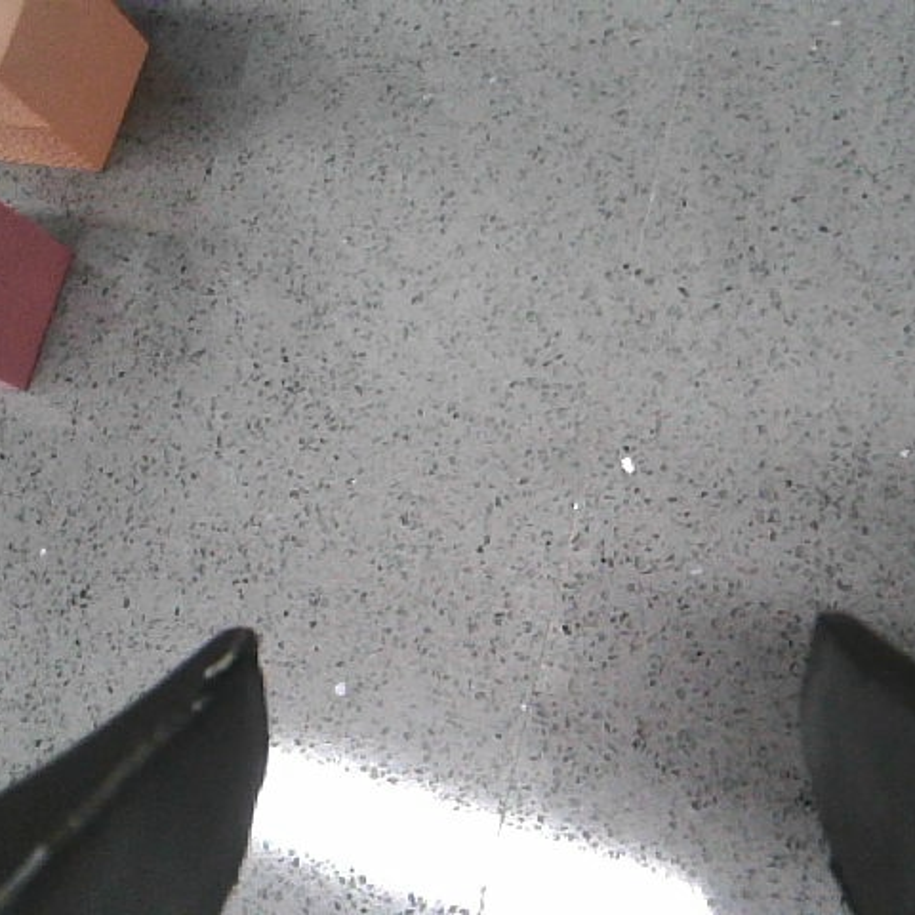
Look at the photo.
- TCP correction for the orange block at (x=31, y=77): left 18.6 cm, up 7.2 cm
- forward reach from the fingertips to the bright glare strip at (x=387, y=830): 12.7 cm
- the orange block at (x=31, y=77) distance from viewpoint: 34.3 cm
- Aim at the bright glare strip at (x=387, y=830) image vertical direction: down
